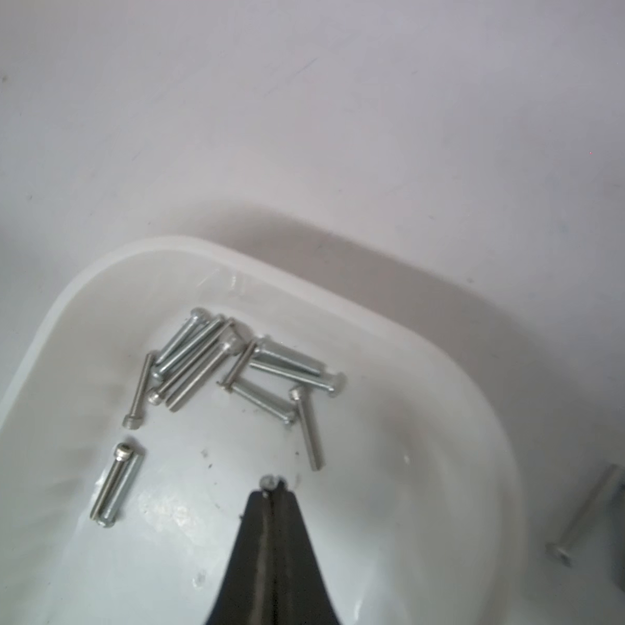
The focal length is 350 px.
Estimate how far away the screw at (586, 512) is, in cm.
13.6
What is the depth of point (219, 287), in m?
0.187
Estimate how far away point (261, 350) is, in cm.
17.4
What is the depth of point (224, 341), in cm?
17.7
